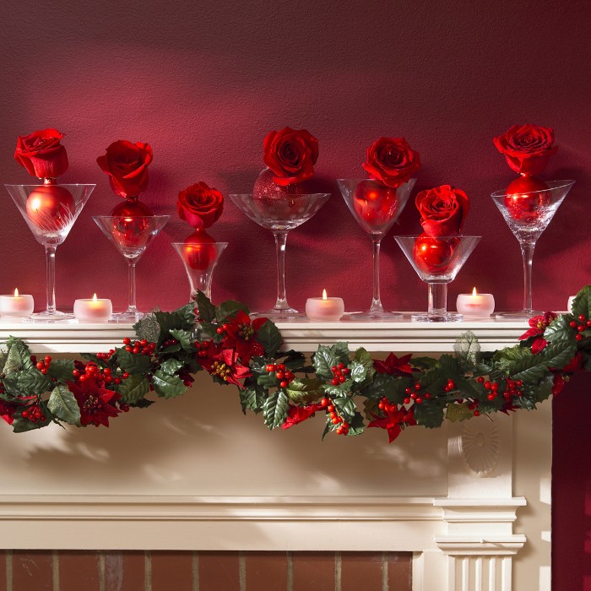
What is the distance between the martini glass near x=529, y=228 and the coupe glass near x=375, y=222, measured point to point?
[A] 0.1 m
[B] 0.2 m
B

Tell me the distance from the camera to the shiny red ball ornament near x=51, y=208.
[A] 3.3 m
[B] 1.6 m
[C] 0.8 m
B

Tell me how far it is between the shiny red ball ornament near x=51, y=208 and the red christmas bauble near x=276, y=196.
[A] 0.3 m
[B] 0.1 m
[C] 0.2 m
A

Work out how far the spot at pixel x=417, y=412 is from the camera's viewpoint.
[A] 0.9 m
[B] 3.9 m
[C] 1.5 m
[D] 2.4 m
C

Report the point-to-point distance between the spot at pixel x=78, y=24 and the white tea light candle near x=325, y=308.
[A] 0.3 m
[B] 1.1 m
[C] 0.5 m
[D] 0.1 m
C

What's the camera depth reading for the red christmas bauble near x=276, y=196?
[A] 0.8 m
[B] 1.6 m
B

Distance of the coupe glass near x=375, y=222 from the lens?
[A] 0.5 m
[B] 0.3 m
[C] 0.9 m
[D] 1.6 m
D

